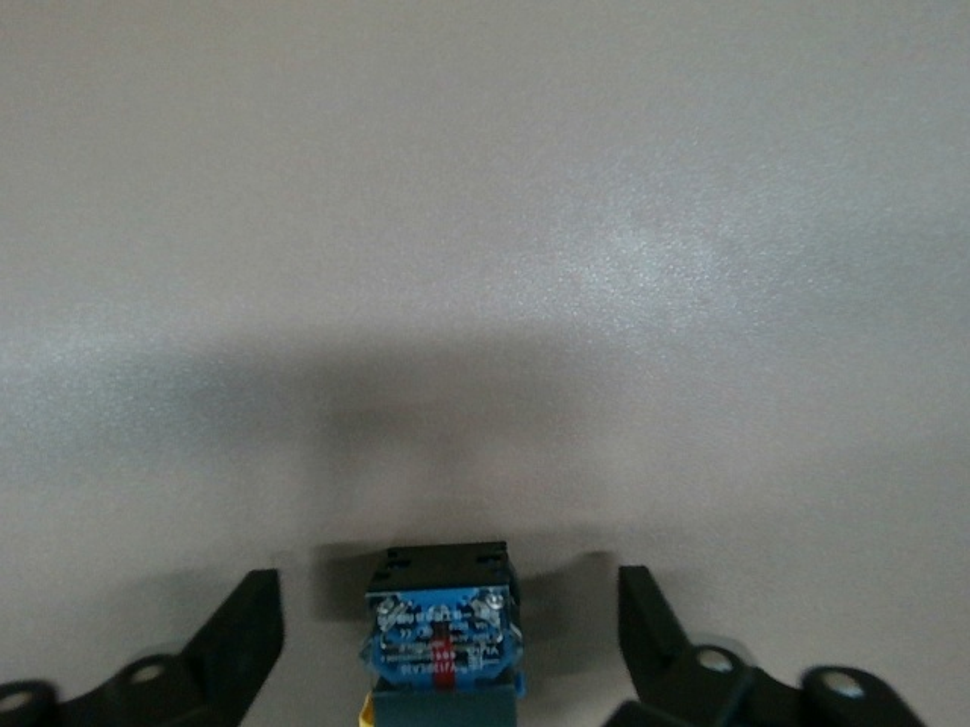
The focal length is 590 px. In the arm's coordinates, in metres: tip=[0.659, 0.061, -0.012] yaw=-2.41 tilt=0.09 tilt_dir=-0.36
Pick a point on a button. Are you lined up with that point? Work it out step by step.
Button: pixel (438, 624)
Spot straight below the gripper: (450, 579)
Offset right in the image ≈ 0.001 m
Offset up in the image ≈ 0.003 m
Image right, in the arm's axes = (cos(yaw), sin(yaw)) = (cos(-2.41), sin(-2.41)) = (-0.744, -0.668)
Image up, in the arm's axes = (-sin(yaw), cos(yaw)) = (0.668, -0.744)
Move = offset right × image right + offset up × image up = 0.001 × (-0.744, -0.668) + 0.003 × (0.668, -0.744) = (0.001, -0.003) m
New position = tip + move = (0.659, 0.061) + (0.001, -0.003) = (0.660, 0.058) m
Distance to move = √(0.001² + (-0.003)²) = 0.003 m
Lined up (within 0.02 m)? 0.003 < 0.02, so yes
